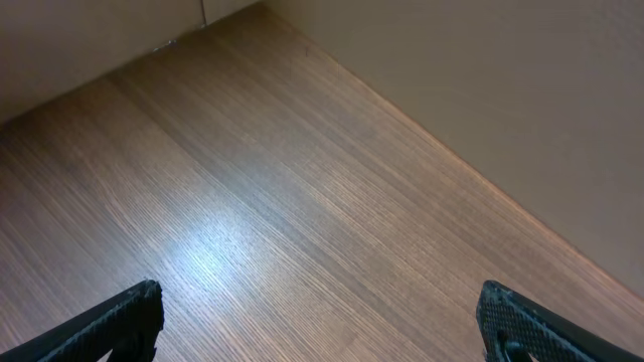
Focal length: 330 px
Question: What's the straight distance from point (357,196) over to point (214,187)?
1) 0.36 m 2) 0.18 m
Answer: 2

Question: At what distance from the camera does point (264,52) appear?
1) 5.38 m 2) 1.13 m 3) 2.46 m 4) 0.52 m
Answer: 4

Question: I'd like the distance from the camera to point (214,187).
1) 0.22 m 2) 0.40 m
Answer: 2

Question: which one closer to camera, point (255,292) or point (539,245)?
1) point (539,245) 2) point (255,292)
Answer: 2

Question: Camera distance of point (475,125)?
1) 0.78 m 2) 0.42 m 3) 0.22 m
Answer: 2

